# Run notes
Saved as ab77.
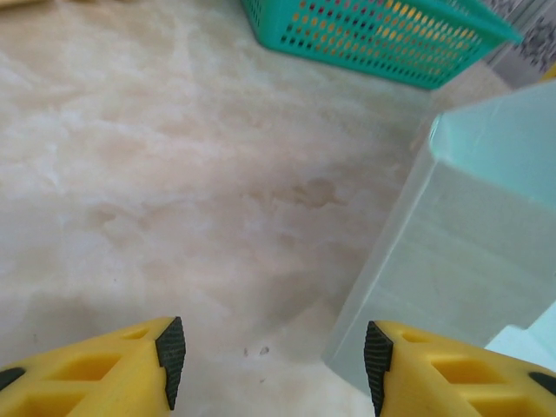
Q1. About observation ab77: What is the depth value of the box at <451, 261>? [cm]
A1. 10.3cm

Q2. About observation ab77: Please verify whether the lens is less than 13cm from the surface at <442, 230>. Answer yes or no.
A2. Yes

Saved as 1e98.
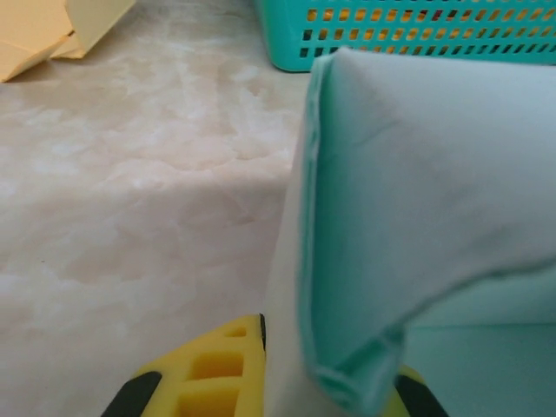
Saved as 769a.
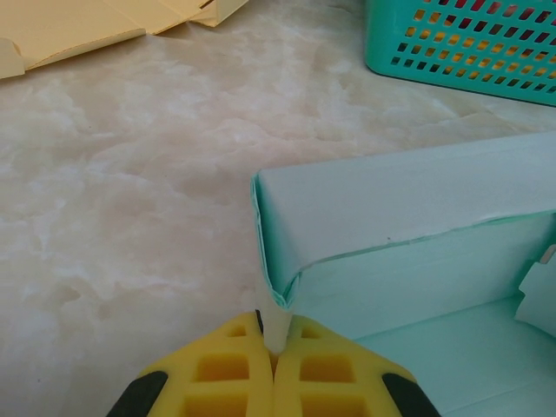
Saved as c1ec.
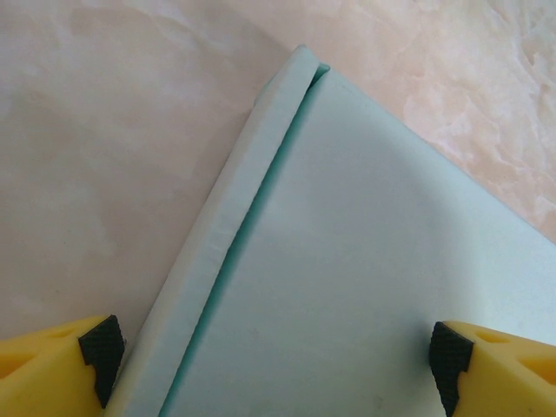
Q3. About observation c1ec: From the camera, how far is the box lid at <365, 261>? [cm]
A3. 9.2cm

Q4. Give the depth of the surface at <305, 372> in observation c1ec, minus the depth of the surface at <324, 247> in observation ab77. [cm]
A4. -14.3cm

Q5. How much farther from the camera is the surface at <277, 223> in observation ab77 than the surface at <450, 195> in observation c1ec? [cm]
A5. 12.3cm

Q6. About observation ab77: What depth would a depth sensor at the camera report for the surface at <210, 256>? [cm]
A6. 19.1cm

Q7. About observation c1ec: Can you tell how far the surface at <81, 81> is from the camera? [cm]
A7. 9.7cm

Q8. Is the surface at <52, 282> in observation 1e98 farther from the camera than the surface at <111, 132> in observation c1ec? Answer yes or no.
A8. Yes

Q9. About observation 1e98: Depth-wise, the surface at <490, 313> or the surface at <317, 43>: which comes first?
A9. The surface at <490, 313>

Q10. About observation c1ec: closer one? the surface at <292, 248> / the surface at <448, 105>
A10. The surface at <292, 248>

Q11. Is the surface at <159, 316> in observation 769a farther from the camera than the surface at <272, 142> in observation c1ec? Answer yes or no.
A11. Yes

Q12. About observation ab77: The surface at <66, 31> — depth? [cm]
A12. 26.4cm

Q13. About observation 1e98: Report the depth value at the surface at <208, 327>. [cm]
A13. 13.1cm

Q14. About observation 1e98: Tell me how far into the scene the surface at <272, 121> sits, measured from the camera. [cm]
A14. 21.6cm

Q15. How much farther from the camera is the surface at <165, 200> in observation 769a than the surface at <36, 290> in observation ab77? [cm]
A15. 5.1cm

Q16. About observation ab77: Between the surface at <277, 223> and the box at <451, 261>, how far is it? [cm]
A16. 13.2cm

